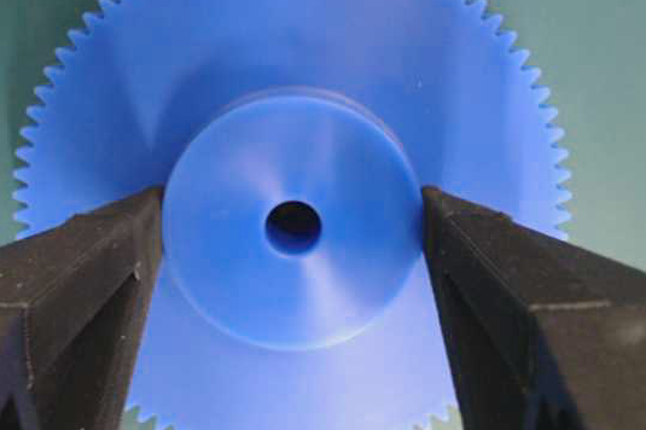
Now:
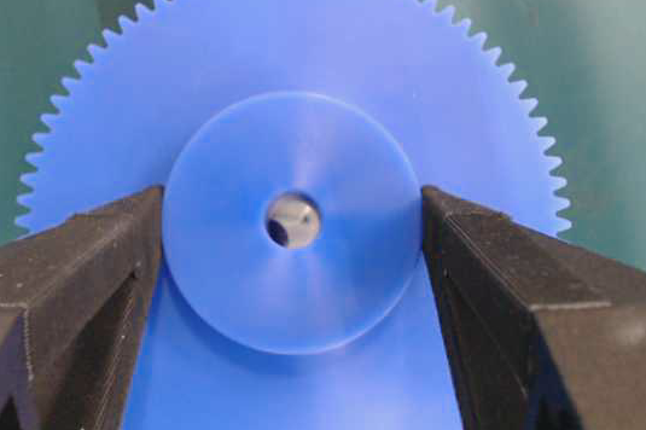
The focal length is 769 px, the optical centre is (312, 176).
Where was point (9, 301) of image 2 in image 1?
on the gripper
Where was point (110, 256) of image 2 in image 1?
on the gripper
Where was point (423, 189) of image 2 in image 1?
moved
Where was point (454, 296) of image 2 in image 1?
on the gripper
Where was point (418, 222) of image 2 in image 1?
moved
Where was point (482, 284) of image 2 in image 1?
on the gripper
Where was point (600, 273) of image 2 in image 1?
on the gripper
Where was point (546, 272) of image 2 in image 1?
on the gripper
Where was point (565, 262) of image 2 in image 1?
on the gripper
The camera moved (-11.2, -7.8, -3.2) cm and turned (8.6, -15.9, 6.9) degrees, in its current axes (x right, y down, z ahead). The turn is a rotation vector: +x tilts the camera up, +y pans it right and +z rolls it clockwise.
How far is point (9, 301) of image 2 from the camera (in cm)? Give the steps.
Same point in image 1: it moves with the camera, so can't triangulate
Depth by eye ≈ 9.8 cm
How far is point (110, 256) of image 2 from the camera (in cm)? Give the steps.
Same point in image 1: it moves with the camera, so can't triangulate
Depth by eye ≈ 12.8 cm
